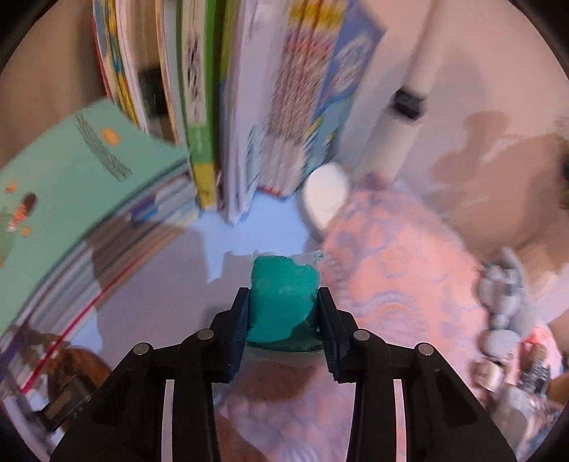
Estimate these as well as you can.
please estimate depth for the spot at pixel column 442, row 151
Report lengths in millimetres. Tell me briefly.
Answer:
Somewhere near 209 mm.
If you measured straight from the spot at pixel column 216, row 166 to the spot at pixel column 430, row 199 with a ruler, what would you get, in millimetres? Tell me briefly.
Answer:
Close to 282 mm.
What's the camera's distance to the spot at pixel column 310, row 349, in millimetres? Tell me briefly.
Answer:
99 mm, roughly.
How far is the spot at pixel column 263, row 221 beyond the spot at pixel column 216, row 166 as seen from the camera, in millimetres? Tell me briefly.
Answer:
52 mm behind.
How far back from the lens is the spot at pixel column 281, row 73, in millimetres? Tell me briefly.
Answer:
Maybe 121 mm.
